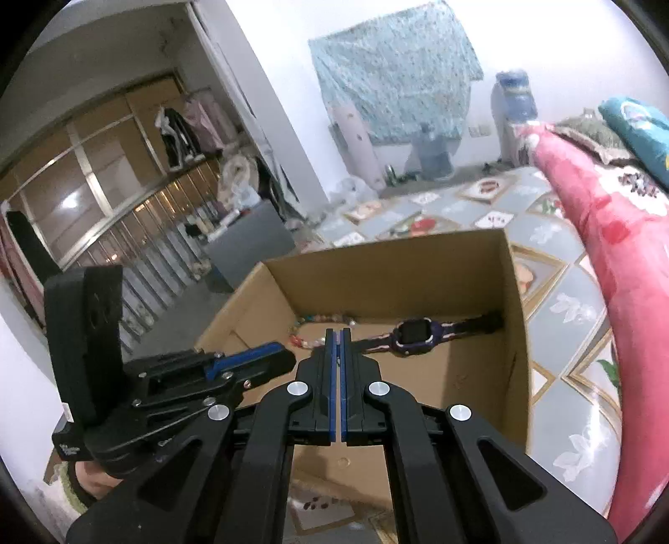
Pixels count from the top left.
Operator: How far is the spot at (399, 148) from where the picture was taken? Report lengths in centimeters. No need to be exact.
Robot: The camera is 193 cm from the spot at (399, 148).
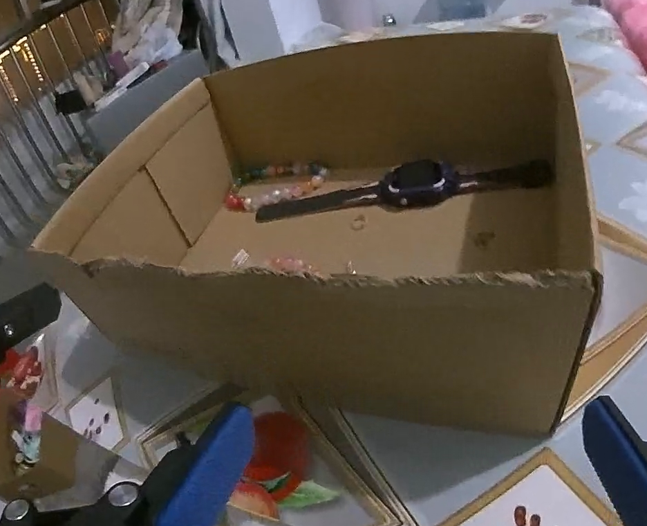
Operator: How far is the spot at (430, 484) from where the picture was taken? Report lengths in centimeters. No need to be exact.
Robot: The camera is 17 cm from the spot at (430, 484).
